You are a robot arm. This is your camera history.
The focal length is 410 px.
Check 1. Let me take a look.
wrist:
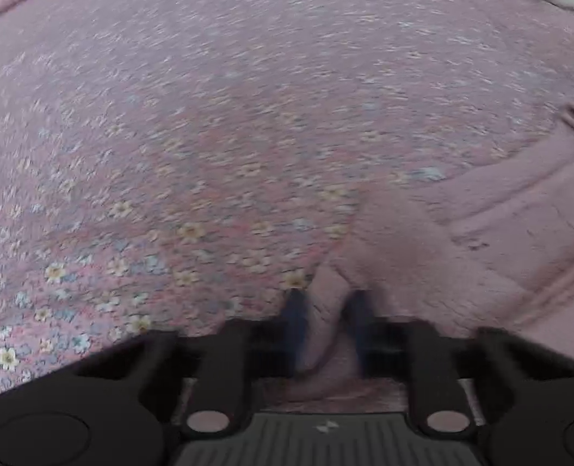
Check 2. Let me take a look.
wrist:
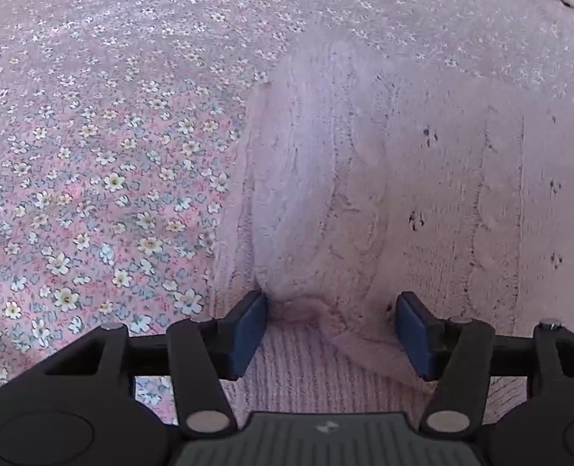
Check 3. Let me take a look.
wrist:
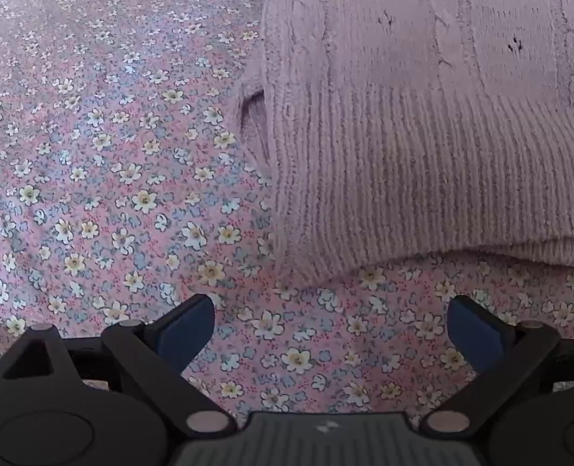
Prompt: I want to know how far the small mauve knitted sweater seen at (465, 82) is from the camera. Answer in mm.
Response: 156 mm, roughly.

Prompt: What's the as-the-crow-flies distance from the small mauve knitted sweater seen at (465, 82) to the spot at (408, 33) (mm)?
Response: That's roughly 34 mm.

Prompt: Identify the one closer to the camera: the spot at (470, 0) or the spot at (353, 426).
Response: The spot at (353, 426) is closer to the camera.

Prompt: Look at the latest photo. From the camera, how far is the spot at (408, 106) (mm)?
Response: Roughly 154 mm.

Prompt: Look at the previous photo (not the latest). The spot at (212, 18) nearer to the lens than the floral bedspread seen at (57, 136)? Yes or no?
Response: no

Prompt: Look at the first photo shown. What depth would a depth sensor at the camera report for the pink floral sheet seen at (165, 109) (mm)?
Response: About 256 mm.

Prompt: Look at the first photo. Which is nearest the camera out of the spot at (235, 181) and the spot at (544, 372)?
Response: The spot at (544, 372).

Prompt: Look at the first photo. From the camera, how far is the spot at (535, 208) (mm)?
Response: Roughly 187 mm from the viewpoint.

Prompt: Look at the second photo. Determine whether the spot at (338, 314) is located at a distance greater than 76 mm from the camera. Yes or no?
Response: yes

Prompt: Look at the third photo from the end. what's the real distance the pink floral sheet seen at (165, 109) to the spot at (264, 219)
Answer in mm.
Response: Roughly 118 mm in a straight line.

